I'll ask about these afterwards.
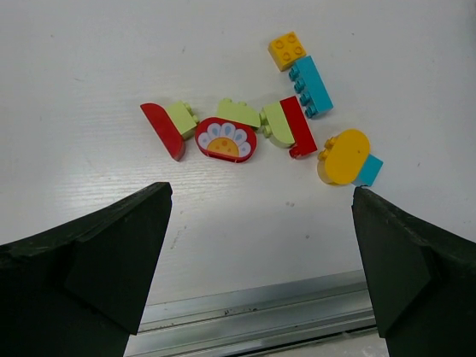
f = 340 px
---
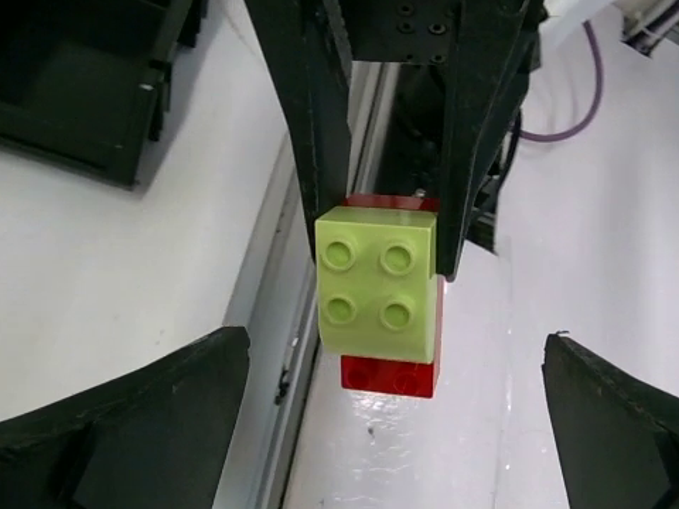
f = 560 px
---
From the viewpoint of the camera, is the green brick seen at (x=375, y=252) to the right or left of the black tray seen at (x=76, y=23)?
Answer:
Right
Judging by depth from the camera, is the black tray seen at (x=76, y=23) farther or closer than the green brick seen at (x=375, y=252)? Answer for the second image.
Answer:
Farther
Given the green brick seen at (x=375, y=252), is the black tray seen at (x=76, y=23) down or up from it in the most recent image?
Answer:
Up
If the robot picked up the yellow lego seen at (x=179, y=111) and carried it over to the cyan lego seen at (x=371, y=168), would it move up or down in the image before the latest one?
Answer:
Down
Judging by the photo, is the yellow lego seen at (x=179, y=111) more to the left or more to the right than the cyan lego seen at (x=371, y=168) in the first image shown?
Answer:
Left
